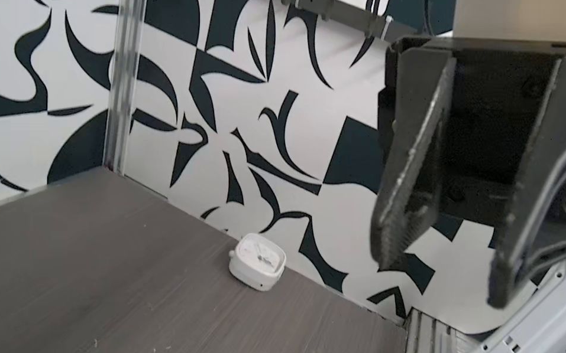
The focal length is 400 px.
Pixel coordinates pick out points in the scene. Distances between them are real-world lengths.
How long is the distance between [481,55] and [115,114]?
0.88 m

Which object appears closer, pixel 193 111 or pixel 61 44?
pixel 61 44

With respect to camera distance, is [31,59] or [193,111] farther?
[193,111]

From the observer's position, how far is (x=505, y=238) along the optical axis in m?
0.09

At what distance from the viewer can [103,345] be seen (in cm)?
52.1

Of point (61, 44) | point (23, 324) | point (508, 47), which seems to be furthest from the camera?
point (61, 44)

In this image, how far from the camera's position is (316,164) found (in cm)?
77.4

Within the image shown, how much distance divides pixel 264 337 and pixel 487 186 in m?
0.51

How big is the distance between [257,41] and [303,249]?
1.310 feet

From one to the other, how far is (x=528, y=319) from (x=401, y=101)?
0.40 meters

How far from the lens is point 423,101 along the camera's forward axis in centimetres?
12.9

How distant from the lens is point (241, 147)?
0.83m

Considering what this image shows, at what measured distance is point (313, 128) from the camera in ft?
2.48

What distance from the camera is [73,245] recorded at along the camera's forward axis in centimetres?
66.7

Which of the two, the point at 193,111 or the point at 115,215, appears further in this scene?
the point at 193,111

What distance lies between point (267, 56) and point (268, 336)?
466mm

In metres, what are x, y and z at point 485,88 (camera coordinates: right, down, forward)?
(0.076, -0.031, 0.145)

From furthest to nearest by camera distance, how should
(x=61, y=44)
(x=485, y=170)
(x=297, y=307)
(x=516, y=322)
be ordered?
(x=61, y=44), (x=297, y=307), (x=516, y=322), (x=485, y=170)

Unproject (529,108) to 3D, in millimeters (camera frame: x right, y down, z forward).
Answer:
(90, -23, 139)

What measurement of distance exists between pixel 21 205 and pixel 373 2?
2.243ft

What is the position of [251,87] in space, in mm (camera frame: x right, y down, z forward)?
(-58, -161, 786)

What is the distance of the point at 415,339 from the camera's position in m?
0.69

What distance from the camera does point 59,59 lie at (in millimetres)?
745
